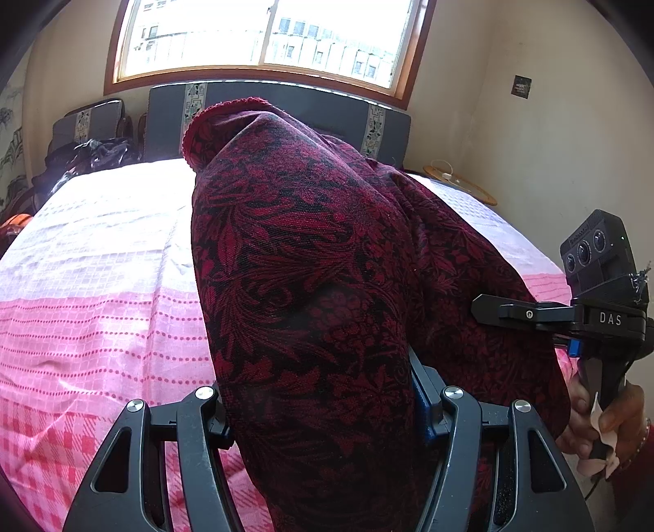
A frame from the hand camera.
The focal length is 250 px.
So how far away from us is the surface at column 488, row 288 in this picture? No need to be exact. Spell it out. Sixteen centimetres
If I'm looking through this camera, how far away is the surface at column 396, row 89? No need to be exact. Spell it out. One hundred forty centimetres
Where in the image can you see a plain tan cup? Can't see any plain tan cup
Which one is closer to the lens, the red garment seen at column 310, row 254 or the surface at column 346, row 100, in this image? The red garment seen at column 310, row 254
